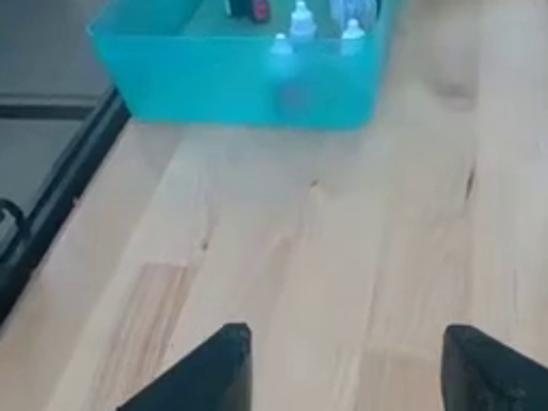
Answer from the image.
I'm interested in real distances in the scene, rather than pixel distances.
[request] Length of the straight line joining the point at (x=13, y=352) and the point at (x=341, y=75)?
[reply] 0.238 meters
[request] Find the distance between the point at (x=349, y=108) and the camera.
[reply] 0.432 meters
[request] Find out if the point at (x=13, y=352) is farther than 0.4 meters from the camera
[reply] no
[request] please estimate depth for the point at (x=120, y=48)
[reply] 0.437 meters
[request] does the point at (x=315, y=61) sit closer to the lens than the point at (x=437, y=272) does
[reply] no
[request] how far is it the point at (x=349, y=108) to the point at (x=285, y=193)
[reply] 0.072 meters
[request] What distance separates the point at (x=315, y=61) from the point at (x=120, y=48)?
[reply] 0.123 meters
